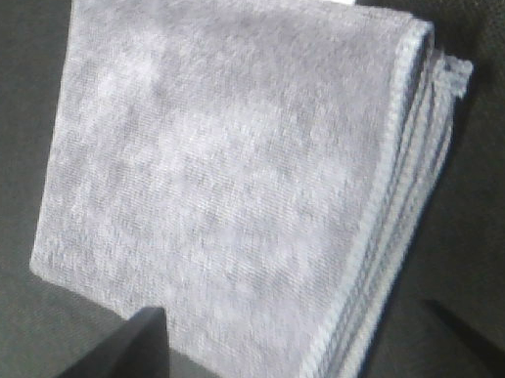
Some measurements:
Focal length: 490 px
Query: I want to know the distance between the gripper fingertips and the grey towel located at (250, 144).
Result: Close to 87 mm.
